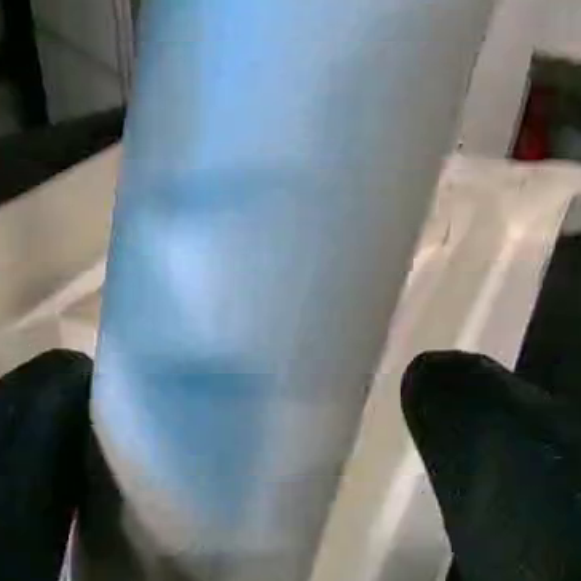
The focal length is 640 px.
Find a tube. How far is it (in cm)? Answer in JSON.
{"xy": [307, 63], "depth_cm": 5.7}
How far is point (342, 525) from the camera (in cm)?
26.6
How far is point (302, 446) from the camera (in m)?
0.07
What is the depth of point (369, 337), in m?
0.07
